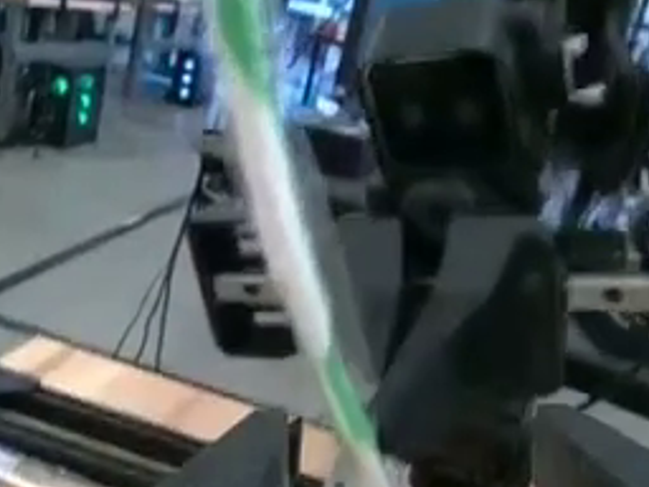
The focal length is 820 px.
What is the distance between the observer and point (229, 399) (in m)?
0.719

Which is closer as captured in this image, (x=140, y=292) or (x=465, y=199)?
(x=465, y=199)

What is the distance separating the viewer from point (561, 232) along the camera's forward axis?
24.9cm

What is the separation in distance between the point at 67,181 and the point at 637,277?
421.7cm

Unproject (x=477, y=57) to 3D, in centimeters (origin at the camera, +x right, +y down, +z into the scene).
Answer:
(4.5, -5.4, 24.3)

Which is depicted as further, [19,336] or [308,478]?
[19,336]

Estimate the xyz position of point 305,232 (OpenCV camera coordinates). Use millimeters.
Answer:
(-4, -2, 158)

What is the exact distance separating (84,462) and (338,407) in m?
0.430

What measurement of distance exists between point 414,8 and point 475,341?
112 mm

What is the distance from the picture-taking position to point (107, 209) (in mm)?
3951

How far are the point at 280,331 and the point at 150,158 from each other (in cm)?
490.2

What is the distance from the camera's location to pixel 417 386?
205mm

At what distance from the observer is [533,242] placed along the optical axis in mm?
230

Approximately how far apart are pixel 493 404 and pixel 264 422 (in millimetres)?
145

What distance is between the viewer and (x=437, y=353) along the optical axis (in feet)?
0.690

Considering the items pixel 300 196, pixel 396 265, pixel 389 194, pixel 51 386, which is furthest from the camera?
pixel 51 386

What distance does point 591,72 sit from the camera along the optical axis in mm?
300

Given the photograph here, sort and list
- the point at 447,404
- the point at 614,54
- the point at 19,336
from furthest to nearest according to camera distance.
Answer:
1. the point at 19,336
2. the point at 614,54
3. the point at 447,404

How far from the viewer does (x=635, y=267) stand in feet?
0.800

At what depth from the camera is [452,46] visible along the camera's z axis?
244 mm

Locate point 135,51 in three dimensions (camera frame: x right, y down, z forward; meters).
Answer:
(-1.197, -1.209, 5.293)

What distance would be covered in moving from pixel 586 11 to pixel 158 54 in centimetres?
536.4

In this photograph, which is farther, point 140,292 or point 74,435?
point 140,292
